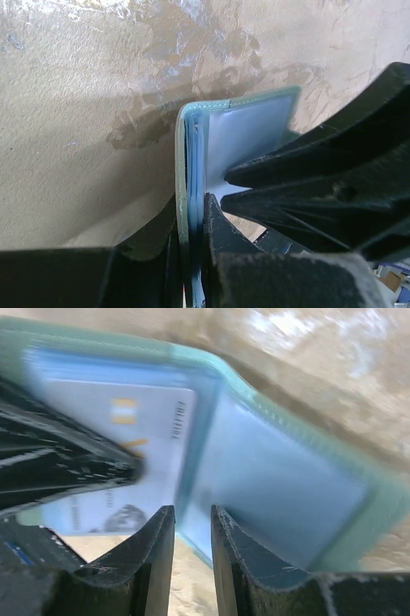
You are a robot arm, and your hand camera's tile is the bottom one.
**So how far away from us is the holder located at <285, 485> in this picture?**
5.0 inches.

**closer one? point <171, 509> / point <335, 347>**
Point <335, 347>.

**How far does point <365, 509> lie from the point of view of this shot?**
4.8 inches.

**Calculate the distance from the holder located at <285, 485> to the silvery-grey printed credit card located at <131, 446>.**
2.5 inches.

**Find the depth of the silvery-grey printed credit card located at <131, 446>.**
5.1 inches.

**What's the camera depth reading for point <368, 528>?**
4.9 inches.

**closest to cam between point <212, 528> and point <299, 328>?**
Point <299, 328>.

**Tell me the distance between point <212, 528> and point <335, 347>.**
3.4 inches.

